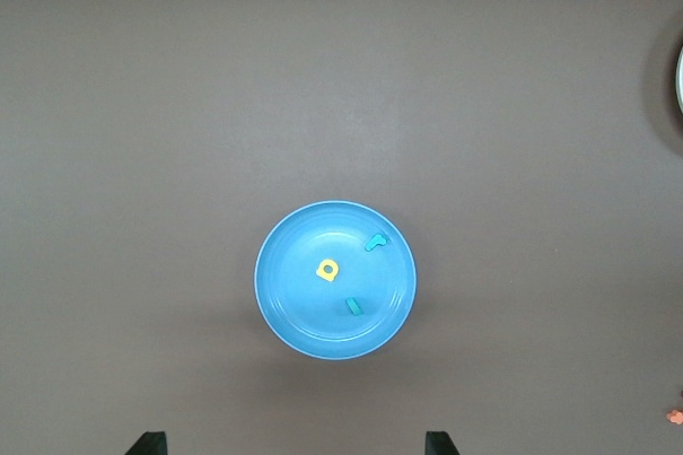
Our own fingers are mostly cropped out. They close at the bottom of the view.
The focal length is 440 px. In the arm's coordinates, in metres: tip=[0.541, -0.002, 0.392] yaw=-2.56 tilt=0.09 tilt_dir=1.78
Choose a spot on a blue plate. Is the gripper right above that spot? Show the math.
Blue plate: at (335, 277)
Where the gripper would land: (327, 271)
Offset right in the image ≈ 0.010 m
Offset up in the image ≈ -0.008 m
Image right, in the arm's axes = (cos(yaw), sin(yaw)) = (cos(-2.56), sin(-2.56)) = (-0.836, -0.549)
Image up, in the arm's axes = (-sin(yaw), cos(yaw)) = (0.549, -0.836)
Move = offset right × image right + offset up × image up = 0.010 × (-0.836, -0.549) + (-0.008) × (0.549, -0.836) = (-0.013, 0.001) m
Target = tip + move = (0.541, -0.002) + (-0.013, 0.001) = (0.528, -0.001) m
Distance to move = √((-0.013)² + 0.001²) = 0.013 m
Lined up (within 0.02 m)? 0.013 < 0.02, so yes
